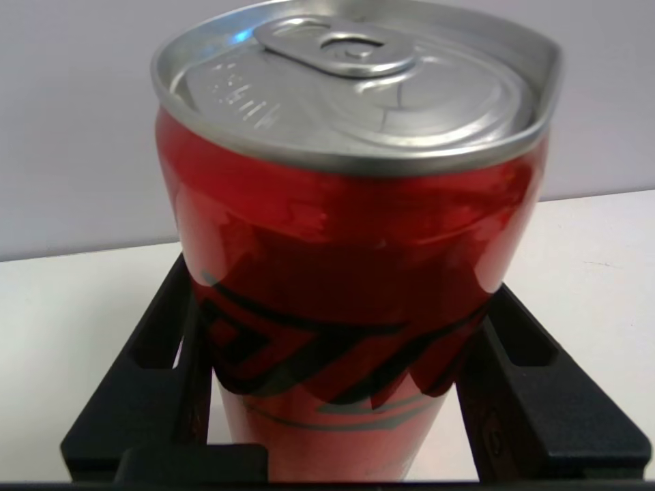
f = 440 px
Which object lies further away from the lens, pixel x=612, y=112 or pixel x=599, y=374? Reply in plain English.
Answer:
Pixel x=612, y=112 is more distant.
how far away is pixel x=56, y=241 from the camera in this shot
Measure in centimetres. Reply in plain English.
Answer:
Depth: 24.5 cm.
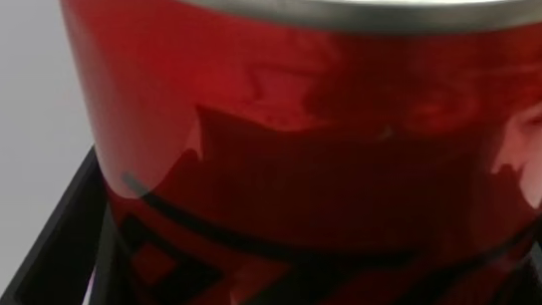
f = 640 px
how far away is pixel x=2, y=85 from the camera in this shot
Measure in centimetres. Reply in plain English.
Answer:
Depth: 28.1 cm.
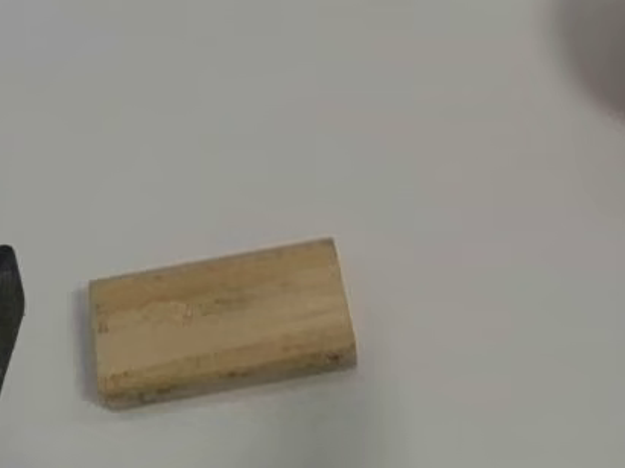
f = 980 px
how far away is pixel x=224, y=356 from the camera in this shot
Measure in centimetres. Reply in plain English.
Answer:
Depth: 22.9 cm.
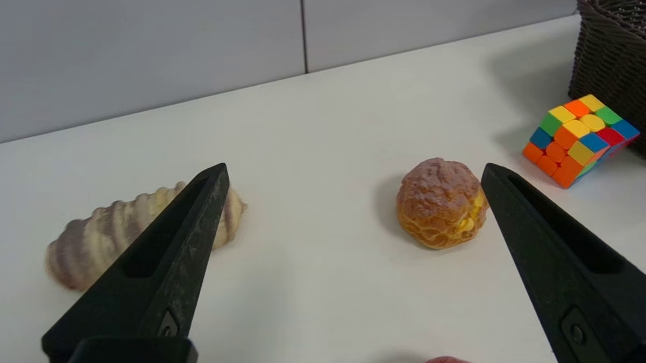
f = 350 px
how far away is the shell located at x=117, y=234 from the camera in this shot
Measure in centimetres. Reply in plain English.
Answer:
Depth: 27.9 cm.
